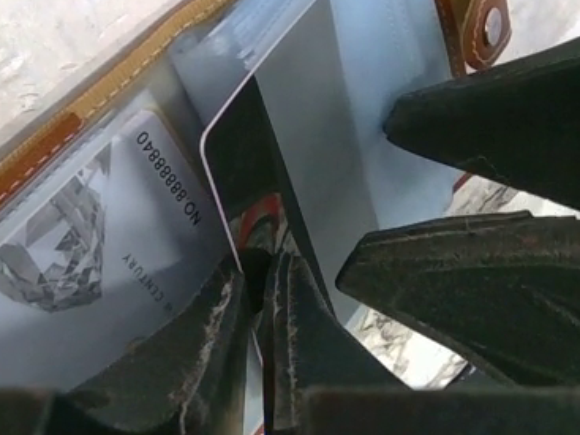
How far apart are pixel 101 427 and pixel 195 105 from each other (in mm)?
102

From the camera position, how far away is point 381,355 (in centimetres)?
22.1

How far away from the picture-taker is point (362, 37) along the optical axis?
0.161 metres

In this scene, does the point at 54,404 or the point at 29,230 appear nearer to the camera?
the point at 54,404

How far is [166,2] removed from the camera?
5.14 inches

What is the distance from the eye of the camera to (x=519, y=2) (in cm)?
21.7

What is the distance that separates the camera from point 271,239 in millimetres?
148

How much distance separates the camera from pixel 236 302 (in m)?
0.115

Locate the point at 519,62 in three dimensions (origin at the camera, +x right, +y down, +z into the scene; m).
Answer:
(0.054, -0.037, 0.160)

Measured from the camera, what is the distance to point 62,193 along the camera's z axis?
0.120 meters

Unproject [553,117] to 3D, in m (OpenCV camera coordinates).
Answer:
(0.063, -0.024, 0.161)

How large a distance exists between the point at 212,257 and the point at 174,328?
49 millimetres

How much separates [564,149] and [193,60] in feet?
0.310

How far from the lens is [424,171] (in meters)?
0.198

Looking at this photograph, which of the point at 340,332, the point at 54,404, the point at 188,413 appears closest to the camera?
the point at 54,404

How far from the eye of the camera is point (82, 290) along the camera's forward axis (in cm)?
12.8

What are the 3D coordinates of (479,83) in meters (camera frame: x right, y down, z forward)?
(0.045, -0.032, 0.162)

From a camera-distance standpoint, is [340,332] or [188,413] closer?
[188,413]

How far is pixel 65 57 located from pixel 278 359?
6.8cm

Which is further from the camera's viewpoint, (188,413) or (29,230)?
(29,230)

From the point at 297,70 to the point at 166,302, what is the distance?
56 mm

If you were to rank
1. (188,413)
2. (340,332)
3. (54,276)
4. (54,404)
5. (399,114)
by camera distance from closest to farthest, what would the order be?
(54,404) < (188,413) < (340,332) < (54,276) < (399,114)

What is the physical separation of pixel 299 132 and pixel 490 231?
0.158ft
